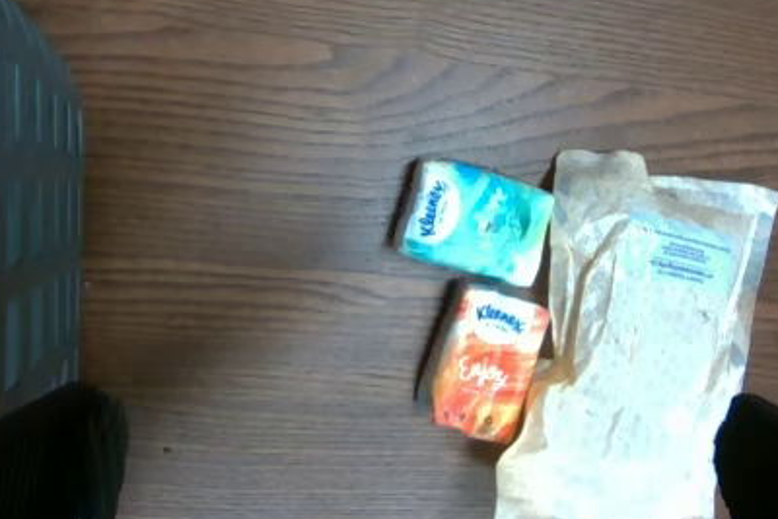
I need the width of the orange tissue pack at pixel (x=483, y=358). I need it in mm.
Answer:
54 mm
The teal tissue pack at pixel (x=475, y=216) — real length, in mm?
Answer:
76 mm
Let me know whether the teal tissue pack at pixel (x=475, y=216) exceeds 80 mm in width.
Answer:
nope
